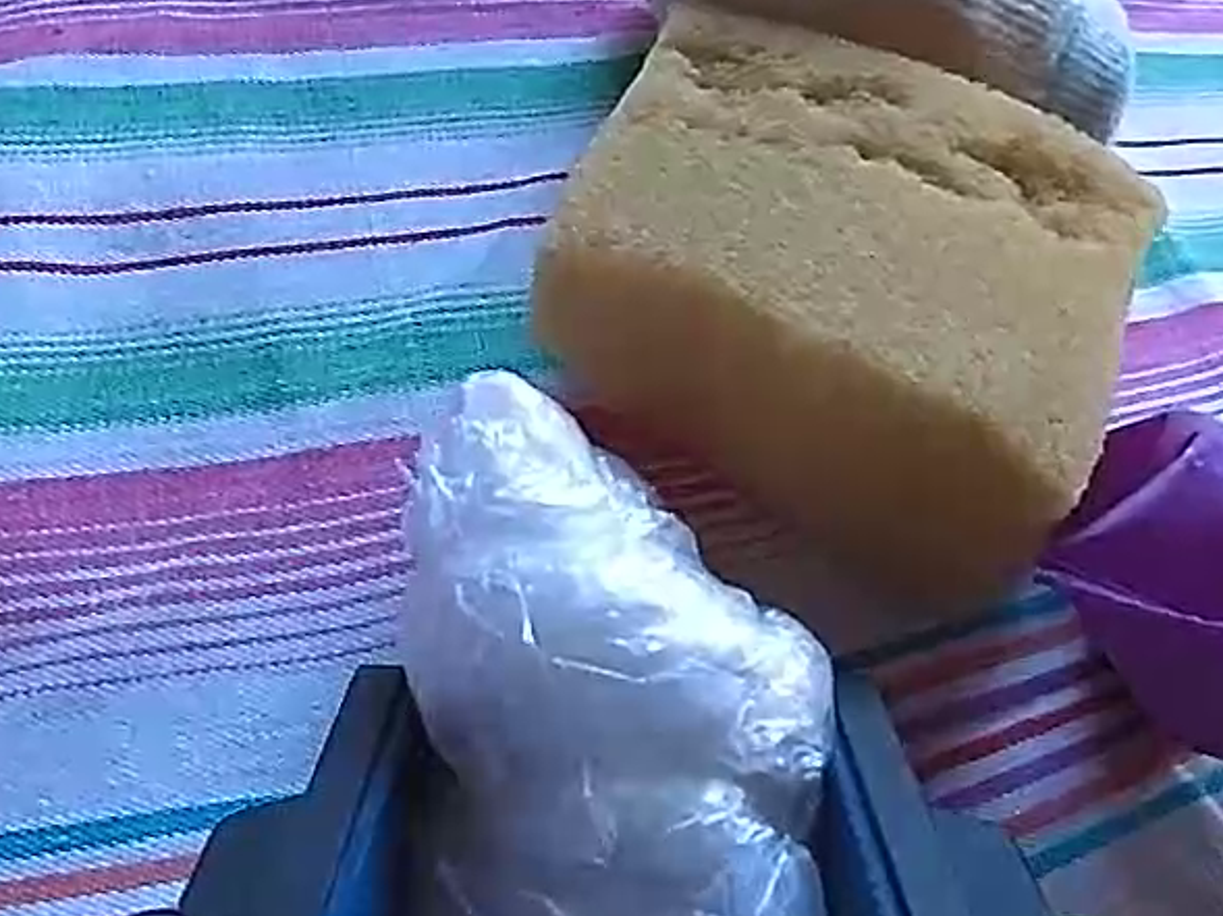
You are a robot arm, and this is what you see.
- If the sponge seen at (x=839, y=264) were pushed sideways toward the image's middle, would it go left or right?
- left
- If air were blown at the sponge from the photo's middle outward, which way would the sponge be pushed, right or left?
- right
